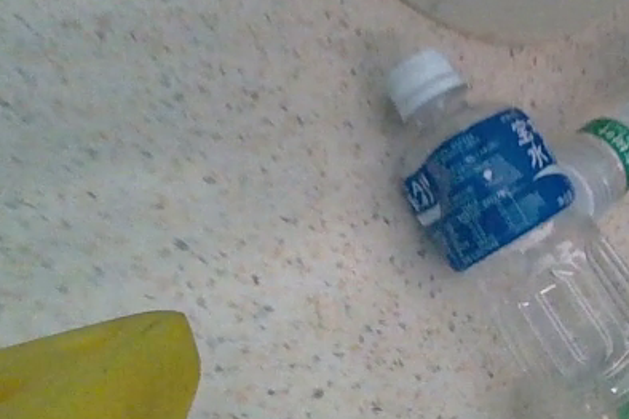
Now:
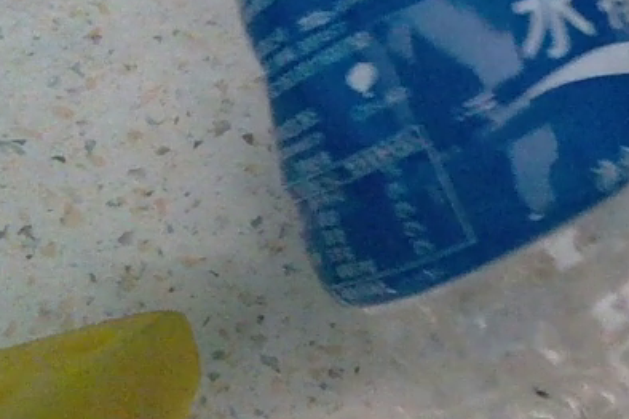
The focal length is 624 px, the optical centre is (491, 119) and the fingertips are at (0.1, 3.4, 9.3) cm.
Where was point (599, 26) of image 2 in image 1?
[549, 158]
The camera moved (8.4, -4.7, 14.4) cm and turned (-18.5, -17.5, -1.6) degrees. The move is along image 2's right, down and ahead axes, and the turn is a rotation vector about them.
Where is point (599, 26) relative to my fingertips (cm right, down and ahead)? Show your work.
Match in image 1: (549, 158)
Lens distortion: small
With the camera's turn undone = (549, 158) rotated by (18.5, 17.5, 1.6) degrees = (763, -49)
Disparity in x = 763 - 599 = 164 px
Pixels from centre = 763 - 491 = 272 px
Depth = (focal length · move right - pixels from centre · move ahead) / disparity = (624 · 8.4 - 272 · 14.4) / 164 = (5241.6 - 3916.8) / 164 = 1324.8 / 164 = 8.1 cm
Right of the camera = (x - centre x) · depth / focal length = (599 - 491) · 8.1 / 624 = 1.4 cm
Down from the camera = (y - centre y) · depth / focal length = (26 - 119) · 8.1 / 624 = -1.2 cm
Offset = (right, down, depth) - fingertips = (1.4, -1.2, 8.1) - (0.1, 3.4, 9.3) = (1.3, -4.6, -1.2) cm
Between the fingers? no
